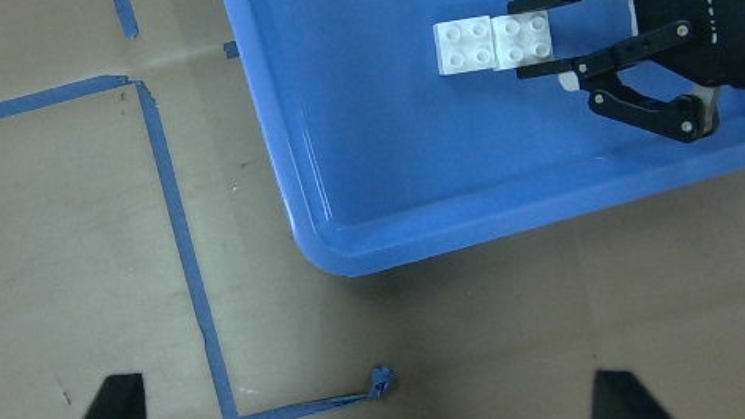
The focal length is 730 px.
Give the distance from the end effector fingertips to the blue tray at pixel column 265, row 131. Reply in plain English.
The fingertips are 28.5 centimeters from the blue tray at pixel column 265, row 131.

